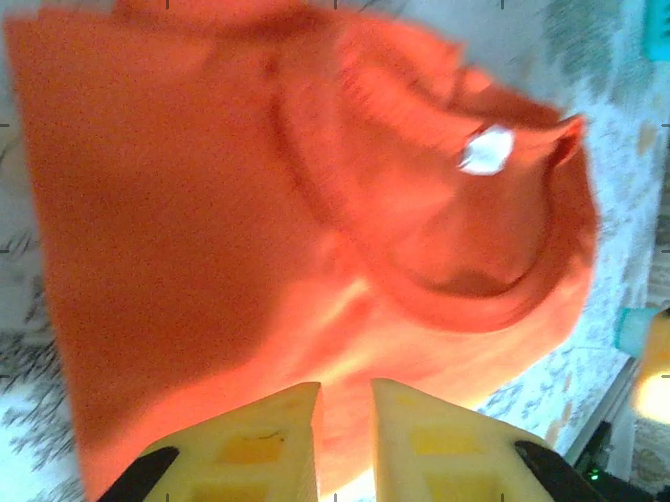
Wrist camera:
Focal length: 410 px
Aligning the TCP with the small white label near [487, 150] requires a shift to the right.
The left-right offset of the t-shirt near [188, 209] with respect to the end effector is 38 millimetres left.
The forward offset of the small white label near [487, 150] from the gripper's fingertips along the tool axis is 90 millimetres.
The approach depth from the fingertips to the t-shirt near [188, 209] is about 22 millimetres.
